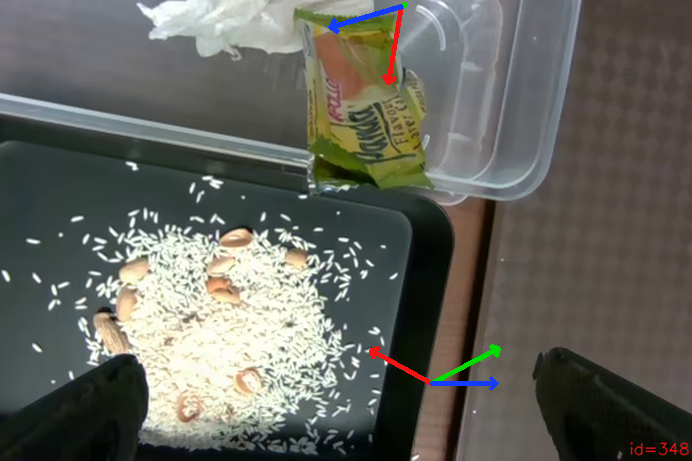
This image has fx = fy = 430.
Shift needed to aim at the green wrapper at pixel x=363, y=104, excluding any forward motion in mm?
right: 12 mm / up: 37 mm
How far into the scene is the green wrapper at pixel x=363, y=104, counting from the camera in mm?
182 mm
